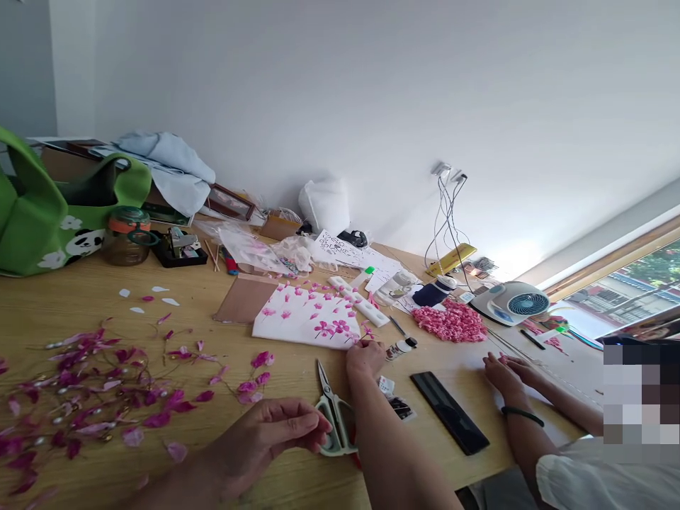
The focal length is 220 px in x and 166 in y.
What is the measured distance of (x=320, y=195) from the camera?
1118 mm

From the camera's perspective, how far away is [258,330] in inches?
17.10

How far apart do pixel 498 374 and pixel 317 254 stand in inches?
27.86

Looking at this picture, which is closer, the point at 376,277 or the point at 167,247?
the point at 167,247

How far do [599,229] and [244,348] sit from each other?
386.6 cm

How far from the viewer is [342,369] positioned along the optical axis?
1.503ft

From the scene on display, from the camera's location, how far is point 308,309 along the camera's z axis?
519 millimetres

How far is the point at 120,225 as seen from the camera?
14.36 inches

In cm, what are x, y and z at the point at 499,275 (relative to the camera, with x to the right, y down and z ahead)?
(150.7, 26.7, 233.9)

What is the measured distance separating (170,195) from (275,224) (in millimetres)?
394

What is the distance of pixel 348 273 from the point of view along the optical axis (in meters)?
0.919

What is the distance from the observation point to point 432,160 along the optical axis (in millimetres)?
1415

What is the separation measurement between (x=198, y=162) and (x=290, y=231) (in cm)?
42.5

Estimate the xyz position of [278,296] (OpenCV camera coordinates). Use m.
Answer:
(-0.146, 0.131, 0.511)

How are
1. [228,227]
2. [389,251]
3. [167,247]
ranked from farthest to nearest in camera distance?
[389,251] > [228,227] > [167,247]

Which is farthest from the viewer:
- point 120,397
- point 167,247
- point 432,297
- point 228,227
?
point 432,297

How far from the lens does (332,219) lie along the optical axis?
1.164 metres

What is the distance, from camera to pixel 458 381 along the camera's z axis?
61.1 cm

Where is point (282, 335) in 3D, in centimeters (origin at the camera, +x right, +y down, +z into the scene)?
(-12.1, 22.3, 45.4)

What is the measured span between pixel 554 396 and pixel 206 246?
1.162 m

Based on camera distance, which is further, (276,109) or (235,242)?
(276,109)

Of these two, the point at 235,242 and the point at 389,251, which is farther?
the point at 389,251

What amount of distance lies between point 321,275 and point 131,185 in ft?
1.994
